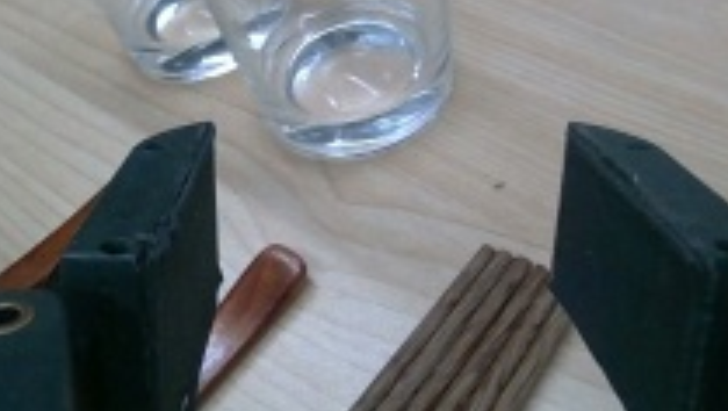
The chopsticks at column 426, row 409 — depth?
Close to 176 mm.
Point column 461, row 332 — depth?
Close to 187 mm.
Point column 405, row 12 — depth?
Close to 195 mm.
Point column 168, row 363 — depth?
Close to 78 mm.
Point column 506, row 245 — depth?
Close to 202 mm.
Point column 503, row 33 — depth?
Close to 251 mm.
